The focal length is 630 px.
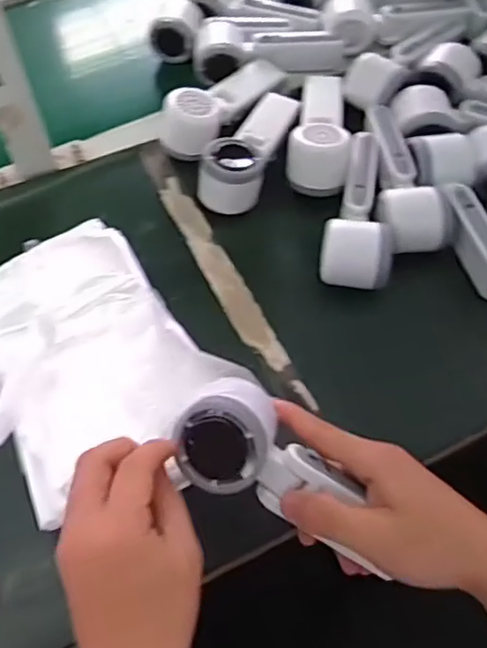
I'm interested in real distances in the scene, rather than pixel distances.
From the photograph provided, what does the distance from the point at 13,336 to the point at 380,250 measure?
12.05 inches

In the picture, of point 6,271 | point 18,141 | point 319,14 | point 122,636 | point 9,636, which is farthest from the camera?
point 319,14

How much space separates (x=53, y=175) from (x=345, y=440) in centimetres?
41.0

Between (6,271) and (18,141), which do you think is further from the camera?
(18,141)

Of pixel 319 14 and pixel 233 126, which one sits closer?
pixel 233 126

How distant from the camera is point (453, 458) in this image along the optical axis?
0.992m

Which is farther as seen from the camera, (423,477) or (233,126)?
(233,126)

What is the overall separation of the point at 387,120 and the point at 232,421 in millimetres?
387

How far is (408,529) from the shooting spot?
0.382 metres

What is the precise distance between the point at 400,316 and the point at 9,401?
1.269ft

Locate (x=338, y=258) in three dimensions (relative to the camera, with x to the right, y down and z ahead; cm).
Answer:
(8.1, -5.9, 54.8)

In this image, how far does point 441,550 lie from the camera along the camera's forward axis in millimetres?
381

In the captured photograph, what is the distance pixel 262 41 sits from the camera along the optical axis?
683 millimetres

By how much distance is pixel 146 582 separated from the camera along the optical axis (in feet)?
1.106

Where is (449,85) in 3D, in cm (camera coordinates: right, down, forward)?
(21.3, -24.9, 64.4)

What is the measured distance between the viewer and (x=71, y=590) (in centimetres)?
34.3

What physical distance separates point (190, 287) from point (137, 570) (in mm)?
300

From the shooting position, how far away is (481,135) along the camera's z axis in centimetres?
62.1

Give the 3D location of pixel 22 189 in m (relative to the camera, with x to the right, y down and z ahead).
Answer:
(-0.225, -0.138, 0.614)

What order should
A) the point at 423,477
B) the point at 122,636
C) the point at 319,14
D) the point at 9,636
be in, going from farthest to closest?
the point at 319,14, the point at 9,636, the point at 423,477, the point at 122,636

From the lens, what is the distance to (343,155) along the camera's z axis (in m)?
0.584

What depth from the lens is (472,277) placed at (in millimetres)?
578

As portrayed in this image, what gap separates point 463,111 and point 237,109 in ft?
0.739
